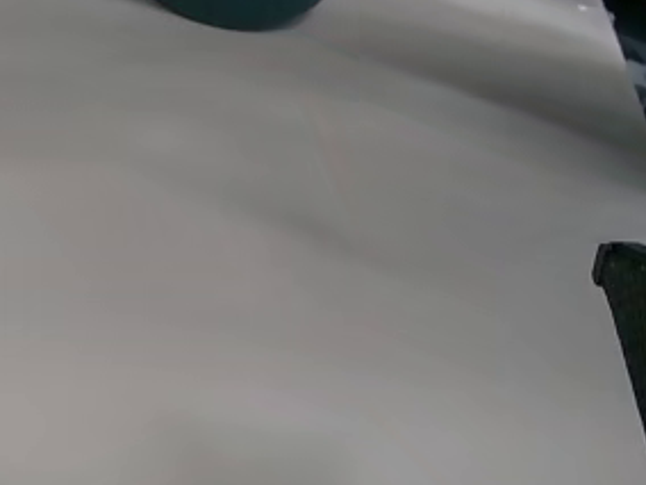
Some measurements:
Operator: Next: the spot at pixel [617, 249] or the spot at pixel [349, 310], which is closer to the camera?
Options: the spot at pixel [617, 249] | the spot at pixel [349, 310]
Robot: the spot at pixel [617, 249]
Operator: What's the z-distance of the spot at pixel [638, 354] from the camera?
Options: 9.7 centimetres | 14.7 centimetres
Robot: 9.7 centimetres
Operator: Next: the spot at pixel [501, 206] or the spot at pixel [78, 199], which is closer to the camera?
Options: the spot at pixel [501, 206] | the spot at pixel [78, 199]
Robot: the spot at pixel [78, 199]
